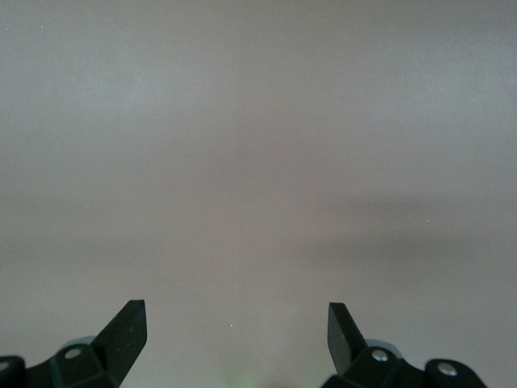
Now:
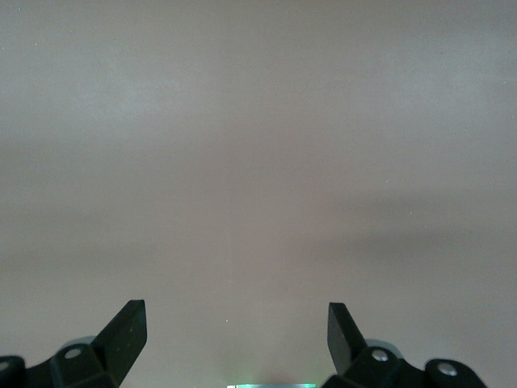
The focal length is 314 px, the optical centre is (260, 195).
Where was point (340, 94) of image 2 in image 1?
[361, 93]
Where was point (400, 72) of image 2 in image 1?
[425, 72]
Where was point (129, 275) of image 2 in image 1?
[131, 274]
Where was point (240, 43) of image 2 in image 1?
[258, 34]
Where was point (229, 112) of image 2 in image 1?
[244, 107]
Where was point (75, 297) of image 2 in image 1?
[73, 295]
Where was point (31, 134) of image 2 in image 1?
[34, 122]
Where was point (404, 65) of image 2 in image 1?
[429, 66]
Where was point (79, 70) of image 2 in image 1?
[87, 56]
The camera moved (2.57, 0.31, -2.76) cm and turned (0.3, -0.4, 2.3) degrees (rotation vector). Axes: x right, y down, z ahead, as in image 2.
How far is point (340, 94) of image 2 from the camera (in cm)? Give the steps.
In image 1: (361, 93)
Lens distortion: small
Without the rotation = (361, 93) rotated by (-0.3, 0.4, -2.3) degrees = (359, 91)
Disparity in x = 359 − 340 = 19 px
Pixels from centre = 359 − 260 = 99 px
Depth = (focal length × move right − pixels from centre × move ahead) / disparity = (314 × 2.57 − 99 × (-2.76)) / 19 = (806.98 − (-273.24)) / 19 = 1080.22 / 19 = 56.9 cm
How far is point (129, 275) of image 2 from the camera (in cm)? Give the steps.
In image 1: (131, 274)
Lens distortion: small
Without the rotation = (131, 274) rotated by (-0.3, 0.4, -2.3) degrees = (137, 281)
Disparity in x = 137 − 129 = 8 px, too small to triangulate
Estimated depth ≈ 62.8 cm
